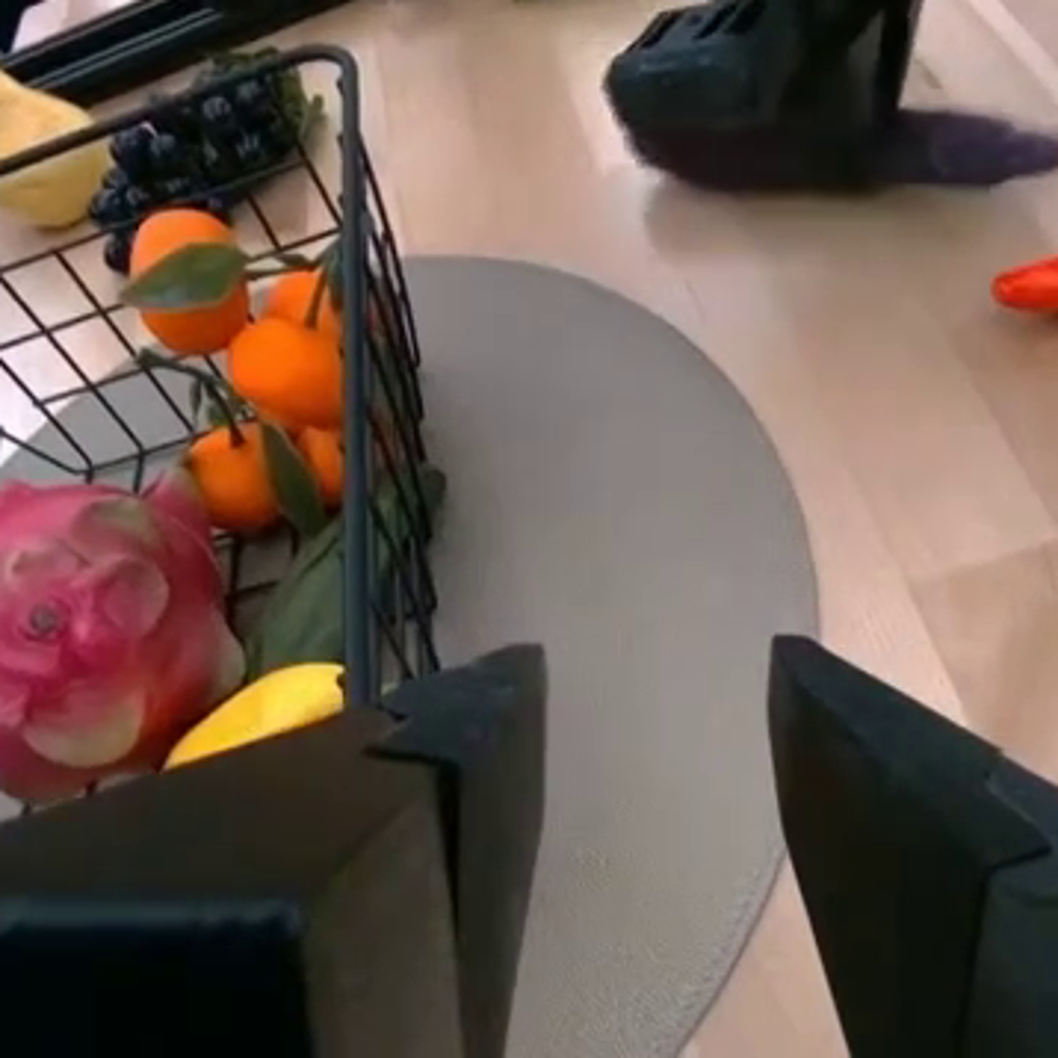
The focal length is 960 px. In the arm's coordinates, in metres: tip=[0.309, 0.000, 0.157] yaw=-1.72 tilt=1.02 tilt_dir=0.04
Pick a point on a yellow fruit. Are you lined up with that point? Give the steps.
Yellow fruit: at (291, 698)
Where the gripper would land if it went straight down: (804, 975)
Gap right in the picture ≈ -0.115 m
Gap up in the picture ≈ 0.061 m
Picture right, in the arm's axes = (cos(yaw), sin(yaw)) = (cos(-1.72), sin(-1.72)) = (-0.149, -0.989)
Picture up, in the arm's axes = (-sin(yaw), cos(yaw)) = (0.989, -0.149)
Move = gap right × picture right + gap up × picture up = -0.115 × (-0.149, -0.989) + 0.061 × (0.989, -0.149) = (0.077, 0.105) m
Goal = tip + move = (0.309, 0.000) + (0.077, 0.105) = (0.386, 0.105) m
Length of the move = √(0.077² + 0.105²) = 0.130 m
Lined up (within 0.02 m)? 0.130 ≥ 0.02, so no
